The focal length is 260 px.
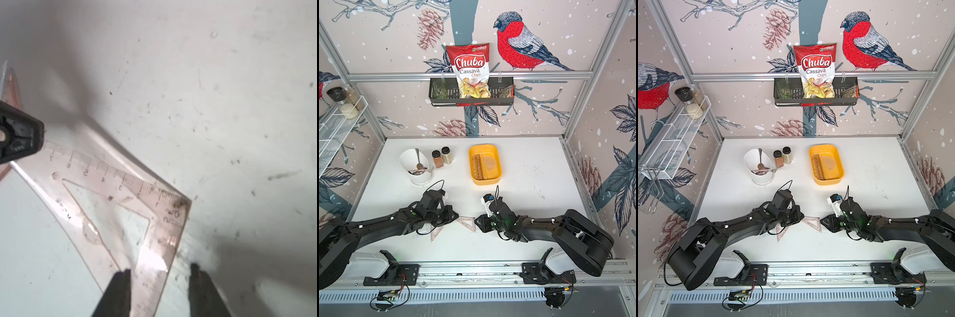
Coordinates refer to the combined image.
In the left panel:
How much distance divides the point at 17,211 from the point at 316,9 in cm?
20.6

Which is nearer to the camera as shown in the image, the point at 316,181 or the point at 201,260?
the point at 316,181

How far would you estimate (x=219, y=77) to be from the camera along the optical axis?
0.365 ft

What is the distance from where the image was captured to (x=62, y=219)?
160 mm

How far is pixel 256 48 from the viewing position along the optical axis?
0.341ft

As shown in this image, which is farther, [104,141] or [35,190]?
[35,190]

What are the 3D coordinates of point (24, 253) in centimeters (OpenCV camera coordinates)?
(-9.0, 5.9, 18.0)

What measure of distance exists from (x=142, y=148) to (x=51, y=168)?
74 millimetres

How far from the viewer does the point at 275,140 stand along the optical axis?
0.323 ft

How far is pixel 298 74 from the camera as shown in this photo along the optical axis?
0.095 metres

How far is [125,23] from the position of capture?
5.67 inches

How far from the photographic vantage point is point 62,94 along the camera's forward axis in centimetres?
16.9

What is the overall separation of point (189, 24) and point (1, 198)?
184 millimetres

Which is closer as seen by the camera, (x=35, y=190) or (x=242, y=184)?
(x=242, y=184)

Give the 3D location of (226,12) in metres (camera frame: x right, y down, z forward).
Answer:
(0.030, -0.061, 0.111)

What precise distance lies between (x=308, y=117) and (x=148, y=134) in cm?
7.0

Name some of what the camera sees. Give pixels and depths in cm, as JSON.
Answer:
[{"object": "set square", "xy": [105, 187], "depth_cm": 14.3}]

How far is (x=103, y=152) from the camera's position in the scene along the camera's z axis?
0.146m
